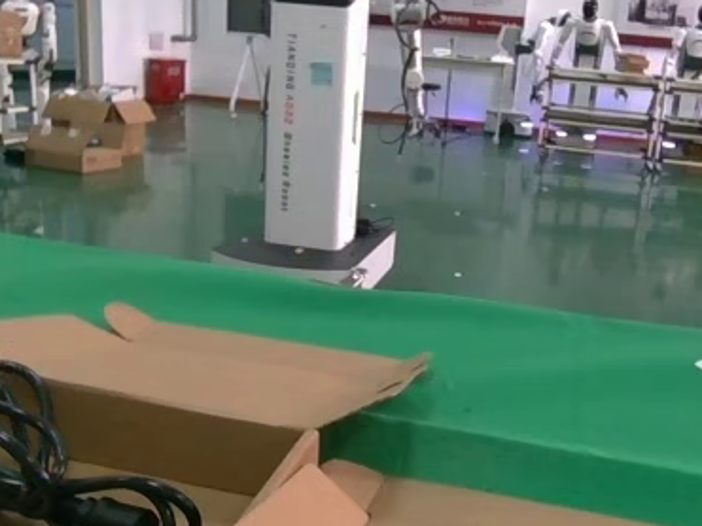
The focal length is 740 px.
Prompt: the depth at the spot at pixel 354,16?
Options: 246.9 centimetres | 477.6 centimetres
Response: 246.9 centimetres

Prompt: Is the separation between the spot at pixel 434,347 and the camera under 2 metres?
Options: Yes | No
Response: Yes

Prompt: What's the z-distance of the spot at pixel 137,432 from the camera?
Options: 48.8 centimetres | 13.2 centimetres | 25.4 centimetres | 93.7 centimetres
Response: 48.8 centimetres

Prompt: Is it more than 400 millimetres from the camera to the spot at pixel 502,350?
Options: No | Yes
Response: Yes

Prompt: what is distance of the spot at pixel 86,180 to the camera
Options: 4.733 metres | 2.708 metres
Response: 4.733 metres

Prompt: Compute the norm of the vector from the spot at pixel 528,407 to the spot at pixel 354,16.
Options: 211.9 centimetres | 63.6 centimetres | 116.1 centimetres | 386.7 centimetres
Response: 211.9 centimetres

